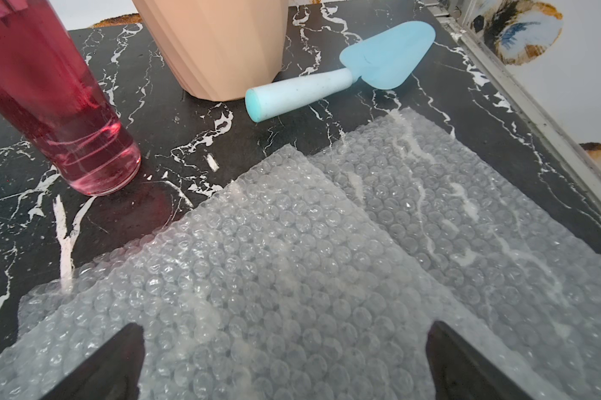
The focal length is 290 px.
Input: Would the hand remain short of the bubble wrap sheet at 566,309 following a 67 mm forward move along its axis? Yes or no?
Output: No
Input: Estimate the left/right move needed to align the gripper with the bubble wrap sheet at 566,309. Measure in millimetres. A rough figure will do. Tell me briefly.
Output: Looks like 147 mm right.
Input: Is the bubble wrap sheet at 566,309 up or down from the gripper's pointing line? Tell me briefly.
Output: Shift down.
